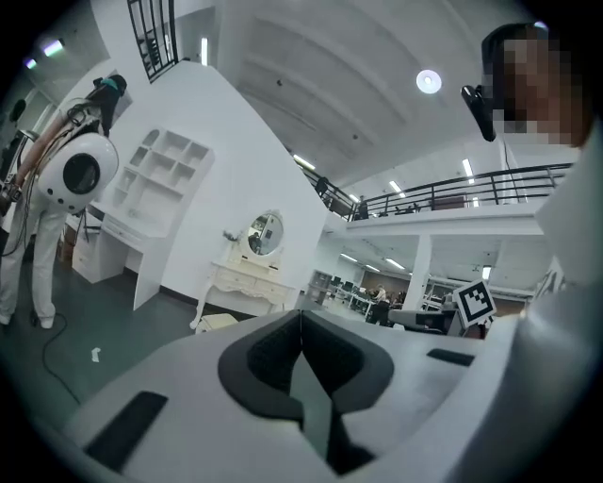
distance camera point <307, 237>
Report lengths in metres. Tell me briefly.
Point <307, 237> sits about 2.4 meters away.
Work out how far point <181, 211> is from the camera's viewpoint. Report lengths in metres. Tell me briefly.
It's roughly 1.5 meters from the lens.
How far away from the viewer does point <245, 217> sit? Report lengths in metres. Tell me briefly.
Point <245, 217> sits about 2.0 meters away.
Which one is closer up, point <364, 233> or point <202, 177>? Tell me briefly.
Going with point <202, 177>.
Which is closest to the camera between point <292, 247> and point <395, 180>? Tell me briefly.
Point <292, 247> is closer to the camera.
